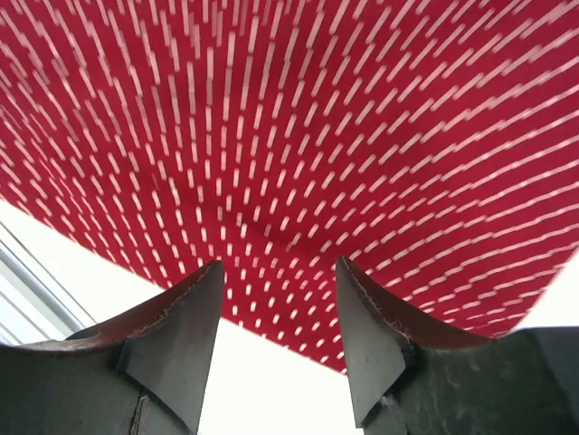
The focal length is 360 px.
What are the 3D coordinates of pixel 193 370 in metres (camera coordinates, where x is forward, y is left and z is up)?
(0.103, 0.028, -0.043)

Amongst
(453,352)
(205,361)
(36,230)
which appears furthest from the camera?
(36,230)

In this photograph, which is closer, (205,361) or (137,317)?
(137,317)

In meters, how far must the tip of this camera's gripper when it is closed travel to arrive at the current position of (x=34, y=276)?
0.233

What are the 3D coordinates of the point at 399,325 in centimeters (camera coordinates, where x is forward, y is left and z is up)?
(7.9, -2.4, -2.3)

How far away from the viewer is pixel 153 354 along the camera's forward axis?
7.2cm

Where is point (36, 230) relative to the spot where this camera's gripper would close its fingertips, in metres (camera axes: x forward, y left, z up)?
(0.106, 0.179, 0.012)

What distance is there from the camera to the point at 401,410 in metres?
0.065

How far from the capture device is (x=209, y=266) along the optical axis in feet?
0.427

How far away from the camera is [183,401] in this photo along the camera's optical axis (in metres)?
0.092

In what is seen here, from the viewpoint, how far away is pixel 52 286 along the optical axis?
0.277 metres

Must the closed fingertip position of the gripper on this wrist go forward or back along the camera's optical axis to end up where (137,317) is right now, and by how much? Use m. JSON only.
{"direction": "back", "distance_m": 0.064}

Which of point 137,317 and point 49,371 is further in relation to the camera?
point 137,317

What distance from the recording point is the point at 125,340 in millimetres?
67

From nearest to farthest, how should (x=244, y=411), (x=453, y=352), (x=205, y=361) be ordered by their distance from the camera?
(x=453, y=352) → (x=205, y=361) → (x=244, y=411)

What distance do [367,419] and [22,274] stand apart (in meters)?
0.299

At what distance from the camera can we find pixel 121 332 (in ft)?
0.247

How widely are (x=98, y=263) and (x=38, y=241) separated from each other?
0.158 ft

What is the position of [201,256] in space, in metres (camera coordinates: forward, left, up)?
(0.224, 0.056, -0.023)

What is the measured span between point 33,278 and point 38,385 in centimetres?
28.9

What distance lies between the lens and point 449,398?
0.157 ft

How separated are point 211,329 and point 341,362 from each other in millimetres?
165

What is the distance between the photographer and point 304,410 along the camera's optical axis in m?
0.296

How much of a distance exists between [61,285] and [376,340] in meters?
0.283

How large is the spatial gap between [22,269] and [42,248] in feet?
0.105

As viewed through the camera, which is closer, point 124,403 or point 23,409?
point 23,409

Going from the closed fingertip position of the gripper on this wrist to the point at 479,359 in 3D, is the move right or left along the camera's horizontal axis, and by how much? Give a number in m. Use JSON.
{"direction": "right", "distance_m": 0.027}
